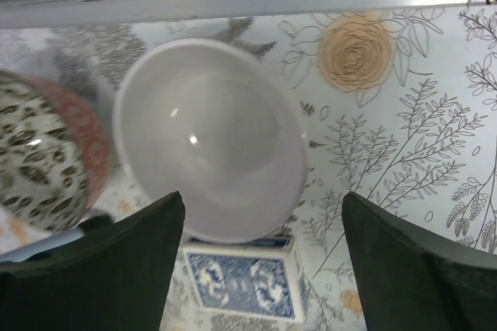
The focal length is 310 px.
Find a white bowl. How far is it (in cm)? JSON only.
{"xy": [210, 137], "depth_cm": 22.0}
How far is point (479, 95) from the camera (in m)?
0.16
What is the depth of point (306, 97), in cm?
18.8
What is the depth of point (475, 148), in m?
0.17
